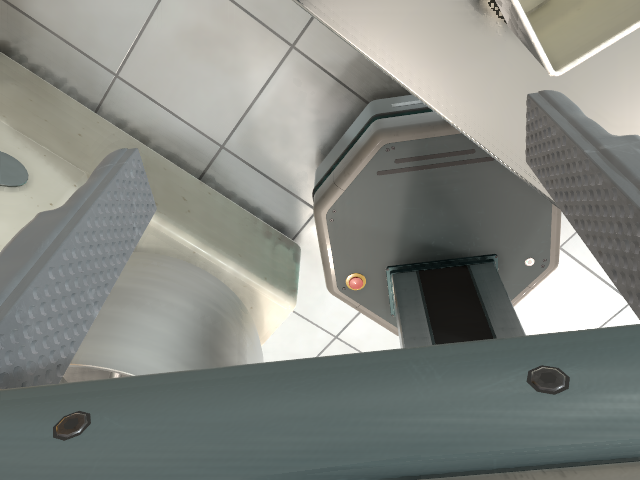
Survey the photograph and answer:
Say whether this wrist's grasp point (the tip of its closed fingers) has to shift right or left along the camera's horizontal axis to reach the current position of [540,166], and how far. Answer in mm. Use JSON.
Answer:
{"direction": "right", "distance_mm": 65}

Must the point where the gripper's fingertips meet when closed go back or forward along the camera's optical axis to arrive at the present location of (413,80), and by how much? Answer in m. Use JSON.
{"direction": "forward", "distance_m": 0.406}

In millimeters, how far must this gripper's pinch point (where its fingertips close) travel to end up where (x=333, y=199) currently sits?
1128

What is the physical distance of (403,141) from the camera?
4.146 ft

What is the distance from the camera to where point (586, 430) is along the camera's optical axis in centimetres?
6.4

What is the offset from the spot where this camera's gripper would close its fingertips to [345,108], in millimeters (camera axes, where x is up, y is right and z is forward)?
(295, 59, 1290)

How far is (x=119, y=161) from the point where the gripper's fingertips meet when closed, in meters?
0.069

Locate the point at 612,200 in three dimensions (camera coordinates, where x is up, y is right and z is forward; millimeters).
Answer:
(9, 65, 136)

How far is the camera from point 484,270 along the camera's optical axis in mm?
1357

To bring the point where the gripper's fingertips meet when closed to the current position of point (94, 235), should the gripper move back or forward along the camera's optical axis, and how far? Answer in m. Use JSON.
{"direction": "back", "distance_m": 0.041}

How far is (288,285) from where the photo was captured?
1.430 m

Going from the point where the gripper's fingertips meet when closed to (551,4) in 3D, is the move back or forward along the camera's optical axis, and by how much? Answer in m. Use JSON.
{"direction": "forward", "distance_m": 0.353}

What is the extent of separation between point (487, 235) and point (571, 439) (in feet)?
4.433

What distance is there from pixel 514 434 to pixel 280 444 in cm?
2.6

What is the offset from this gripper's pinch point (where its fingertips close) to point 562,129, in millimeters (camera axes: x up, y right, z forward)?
(1, 62, -42)

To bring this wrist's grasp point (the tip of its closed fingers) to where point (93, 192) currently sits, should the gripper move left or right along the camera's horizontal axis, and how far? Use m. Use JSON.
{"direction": "left", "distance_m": 0.069}

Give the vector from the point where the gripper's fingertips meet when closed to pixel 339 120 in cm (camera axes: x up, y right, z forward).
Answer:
(26.8, 4.5, 130.5)

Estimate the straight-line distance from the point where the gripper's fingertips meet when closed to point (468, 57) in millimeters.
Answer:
446

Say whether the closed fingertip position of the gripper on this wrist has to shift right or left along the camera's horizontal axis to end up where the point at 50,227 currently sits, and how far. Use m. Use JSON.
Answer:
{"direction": "left", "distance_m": 0.073}

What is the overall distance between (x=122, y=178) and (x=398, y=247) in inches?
48.11
